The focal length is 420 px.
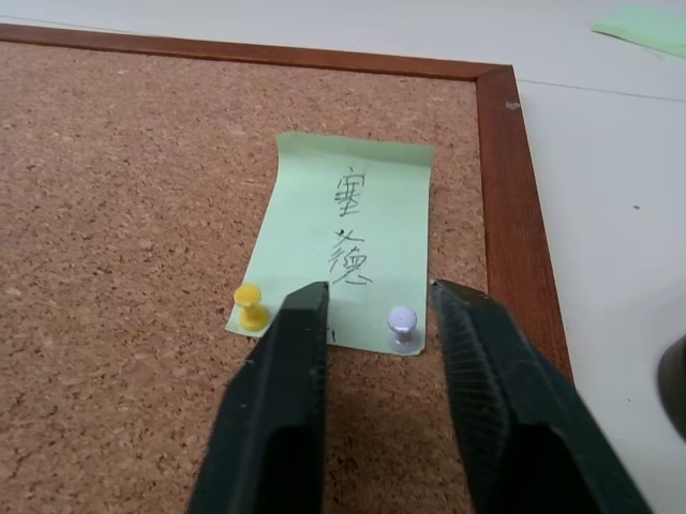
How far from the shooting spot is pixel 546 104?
20.9 cm

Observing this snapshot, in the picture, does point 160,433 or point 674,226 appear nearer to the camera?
point 160,433

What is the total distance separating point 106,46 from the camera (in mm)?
218

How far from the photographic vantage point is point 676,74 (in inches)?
9.16

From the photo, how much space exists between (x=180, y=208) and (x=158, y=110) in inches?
2.63

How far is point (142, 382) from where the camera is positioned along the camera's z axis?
9.7cm

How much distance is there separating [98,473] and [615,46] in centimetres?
33.4

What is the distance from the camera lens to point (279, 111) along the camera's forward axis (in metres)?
0.18

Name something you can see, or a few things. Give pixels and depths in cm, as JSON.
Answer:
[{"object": "yellow pin", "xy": [249, 301], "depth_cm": 9.9}, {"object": "note", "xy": [349, 251], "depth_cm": 12.3}, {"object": "pale pin", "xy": [400, 322], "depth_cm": 9.5}]

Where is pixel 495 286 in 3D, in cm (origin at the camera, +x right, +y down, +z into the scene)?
(4.4, 0.8, 11.5)

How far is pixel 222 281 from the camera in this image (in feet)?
0.38

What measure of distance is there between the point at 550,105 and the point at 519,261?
0.13 metres

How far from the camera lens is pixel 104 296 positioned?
0.11 meters

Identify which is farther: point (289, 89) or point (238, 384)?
point (289, 89)

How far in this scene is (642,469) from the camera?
9.7 cm

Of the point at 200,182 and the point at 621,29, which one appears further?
the point at 621,29

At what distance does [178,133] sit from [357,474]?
0.14 metres

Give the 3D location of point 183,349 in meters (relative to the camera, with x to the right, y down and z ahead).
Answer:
(-0.038, 0.023, 0.103)
